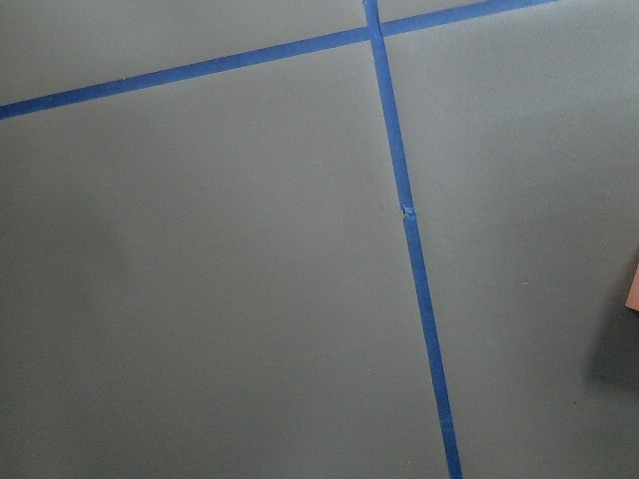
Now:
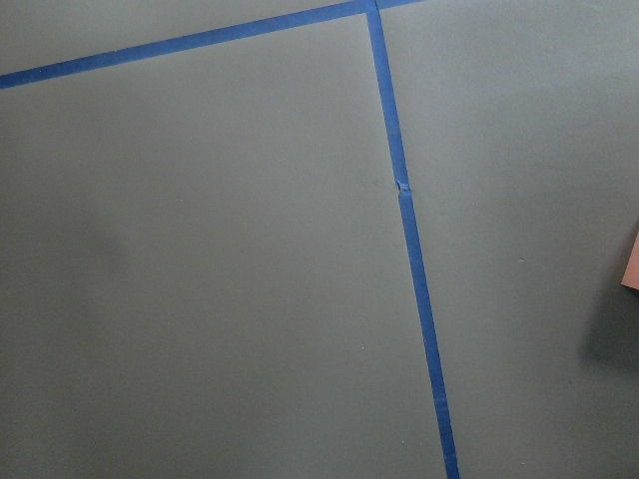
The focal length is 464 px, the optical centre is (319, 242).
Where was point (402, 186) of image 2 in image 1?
[407, 210]
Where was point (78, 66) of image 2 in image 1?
[87, 94]
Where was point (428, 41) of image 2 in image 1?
[432, 67]
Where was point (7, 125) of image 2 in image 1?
[18, 152]
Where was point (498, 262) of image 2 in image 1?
[503, 285]
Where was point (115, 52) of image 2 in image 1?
[124, 80]
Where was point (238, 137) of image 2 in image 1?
[245, 162]
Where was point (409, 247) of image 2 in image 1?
[414, 270]
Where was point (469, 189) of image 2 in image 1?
[473, 212]
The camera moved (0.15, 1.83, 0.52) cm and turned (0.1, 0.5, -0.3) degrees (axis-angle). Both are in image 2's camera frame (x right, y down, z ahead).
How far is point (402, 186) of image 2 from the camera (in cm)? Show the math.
In image 1: (407, 210)
Lens distortion: small
With the camera's turn undone = (407, 210) rotated by (-0.1, -0.5, 0.3) degrees = (403, 211)
Parallax in y = 211 − 186 = 25 px
Pixels from centre = 211 − 242 = -31 px
Depth = (focal length × move down − pixels from centre × move ahead) / parallax = (464 × 1.83 − (-31) × 0.52) / 25 = (849.12 − (-16.12)) / 25 = 865.24 / 25 = 34.6 cm
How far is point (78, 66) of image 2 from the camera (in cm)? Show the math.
In image 1: (87, 94)
Lens distortion: small
With the camera's turn undone = (87, 94) rotated by (-0.1, -0.5, 0.3) degrees = (83, 93)
Parallax in y = 93 − 66 = 27 px
Pixels from centre = 93 − 242 = -149 px
Depth = (focal length × move down − pixels from centre × move ahead) / parallax = (464 × 1.83 − (-149) × 0.52) / 27 = (849.12 − (-77.48)) / 27 = 926.6 / 27 = 34.3 cm
